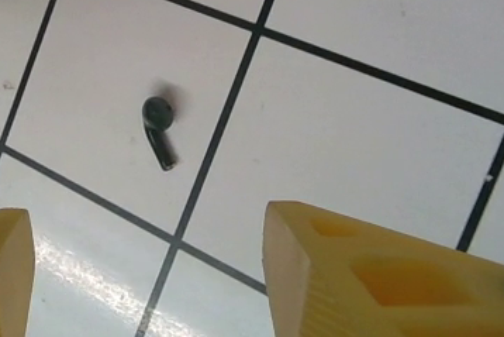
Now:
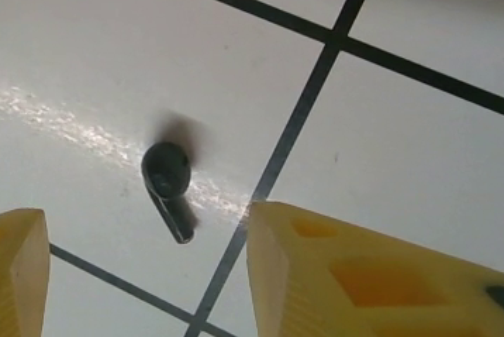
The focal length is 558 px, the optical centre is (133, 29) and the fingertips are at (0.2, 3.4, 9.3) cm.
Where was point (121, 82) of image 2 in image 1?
[132, 63]
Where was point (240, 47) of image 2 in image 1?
[203, 36]
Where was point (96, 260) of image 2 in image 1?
[108, 195]
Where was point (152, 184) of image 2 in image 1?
[147, 119]
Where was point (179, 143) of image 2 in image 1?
[165, 98]
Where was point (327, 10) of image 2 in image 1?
[252, 11]
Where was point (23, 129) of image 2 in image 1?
[68, 99]
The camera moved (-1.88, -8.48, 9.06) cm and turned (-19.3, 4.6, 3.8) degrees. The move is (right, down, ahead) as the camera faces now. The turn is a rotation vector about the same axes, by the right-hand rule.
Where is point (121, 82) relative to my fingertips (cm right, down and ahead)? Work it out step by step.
In image 1: (132, 63)
Lens distortion: small
Corrected for the turn = (132, 63) rotated by (19.3, -4.6, -3.8) degrees = (82, -128)
Disparity in y = -128 - 82 = -210 px
Pixels from centre = -128 - 29 = -157 px
Depth = (focal length · move down - pixels from centre · move ahead) / disparity = (558 · (-8.48) - (-157) · 9.06) / (-210) = (-4731.84 - (-1422.42)) / (-210) = -3309.42 / (-210) = 15.8 cm
Right of the camera = (x - centre x) · depth / focal length = (121 - 133) · 15.8 / 558 = -0.3 cm
Down from the camera = (y - centre y) · depth / focal length = (82 - 29) · 15.8 / 558 = 1.5 cm
Offset = (right, down, depth) - fingertips = (-0.3, 1.5, 15.8) - (0.2, 3.4, 9.3) = (-0.5, -1.9, 6.5) cm
Would closing now pinch that exact spot? no
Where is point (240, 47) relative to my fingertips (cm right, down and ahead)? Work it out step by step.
In image 1: (203, 36)
Lens distortion: small
Corrected for the turn = (203, 36) rotated by (19.3, -4.6, -3.8) degrees = (154, -161)
Disparity in y = -161 - 47 = -208 px
Pixels from centre = -161 - 29 = -190 px
Depth = (focal length · move down - pixels from centre · move ahead) / disparity = (558 · (-8.48) - (-190) · 9.06) / (-208) = (-4731.84 - (-1721.4)) / (-208) = -3010.44 / (-208) = 14.5 cm
Right of the camera = (x - centre x) · depth / focal length = (240 - 133) · 14.5 / 558 = 2.8 cm
Down from the camera = (y - centre y) · depth / focal length = (47 - 29) · 14.5 / 558 = 0.5 cm
Offset = (right, down, depth) - fingertips = (2.8, 0.5, 14.5) - (0.2, 3.4, 9.3) = (2.6, -2.9, 5.2) cm
Would closing now pinch that exact spot? no
